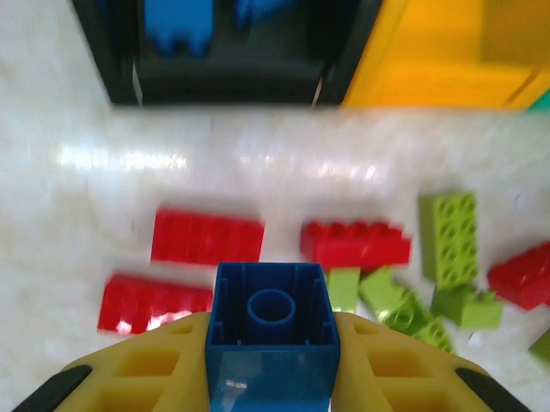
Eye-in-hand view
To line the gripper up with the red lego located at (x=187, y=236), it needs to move 4.9 cm to the left.
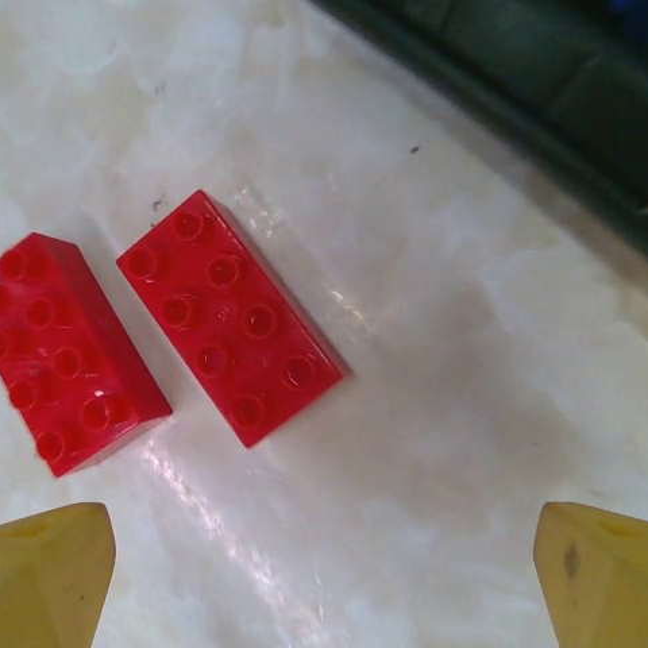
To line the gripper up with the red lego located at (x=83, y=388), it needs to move 6.5 cm to the left.
